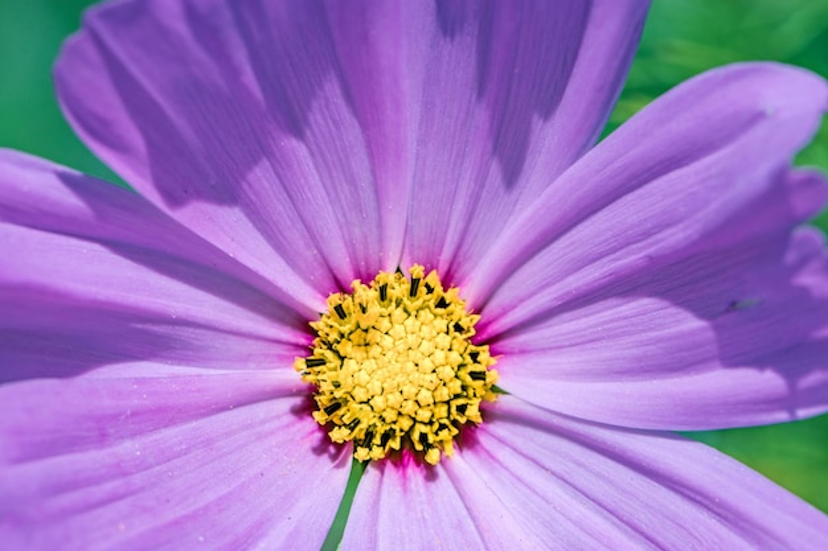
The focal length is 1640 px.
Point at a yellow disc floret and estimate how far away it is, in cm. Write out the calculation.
Pixel: (398, 367)
Endpoints: (393, 275), (404, 447)
Apparent size = √((404 − 393)² + (447 − 275)²) = 172 px
True size ≈ 1.3 cm
Depth = focal length × true size ÷ apparent size = 1640 × 1.3 ÷ 172 = 12.4 cm
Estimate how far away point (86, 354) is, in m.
0.117
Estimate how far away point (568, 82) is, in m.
0.114
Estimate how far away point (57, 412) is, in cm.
11.2
